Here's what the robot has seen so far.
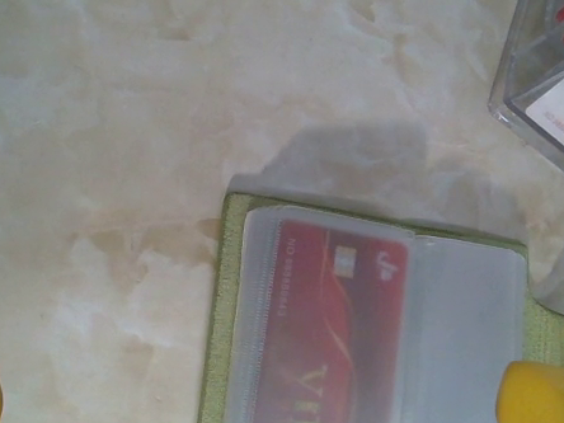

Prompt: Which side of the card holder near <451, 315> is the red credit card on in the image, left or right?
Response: left

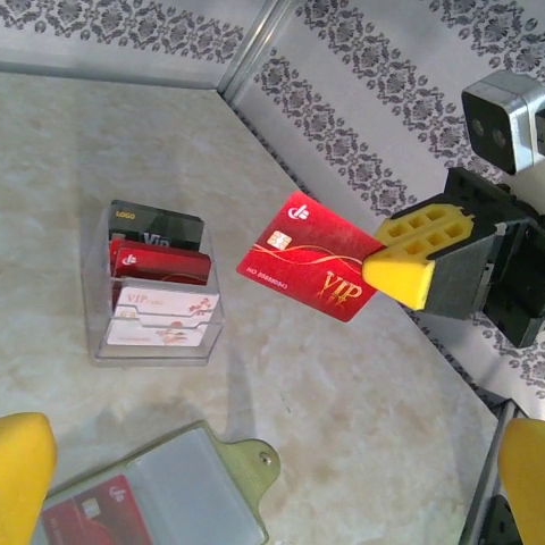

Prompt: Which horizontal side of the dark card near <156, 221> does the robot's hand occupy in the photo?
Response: right

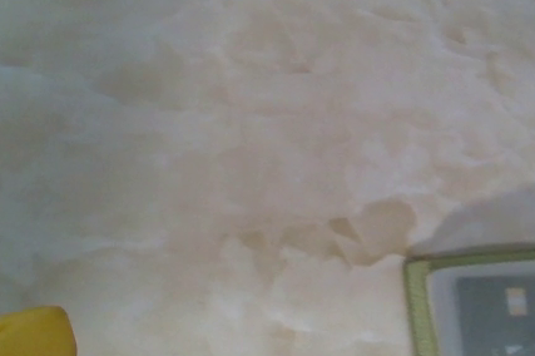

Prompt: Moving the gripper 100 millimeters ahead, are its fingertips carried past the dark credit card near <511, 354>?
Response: yes

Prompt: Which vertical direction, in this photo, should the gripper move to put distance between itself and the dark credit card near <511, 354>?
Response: up

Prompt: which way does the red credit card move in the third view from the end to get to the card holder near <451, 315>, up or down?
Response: up

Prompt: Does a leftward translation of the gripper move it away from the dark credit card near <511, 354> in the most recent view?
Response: yes

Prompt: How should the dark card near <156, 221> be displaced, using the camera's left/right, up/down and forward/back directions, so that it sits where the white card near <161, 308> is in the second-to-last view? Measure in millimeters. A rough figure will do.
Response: 10 millimeters to the right, 75 millimeters down, 19 millimeters back

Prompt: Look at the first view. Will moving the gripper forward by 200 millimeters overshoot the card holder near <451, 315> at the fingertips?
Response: yes

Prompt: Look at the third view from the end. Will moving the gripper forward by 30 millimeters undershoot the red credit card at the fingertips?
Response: yes

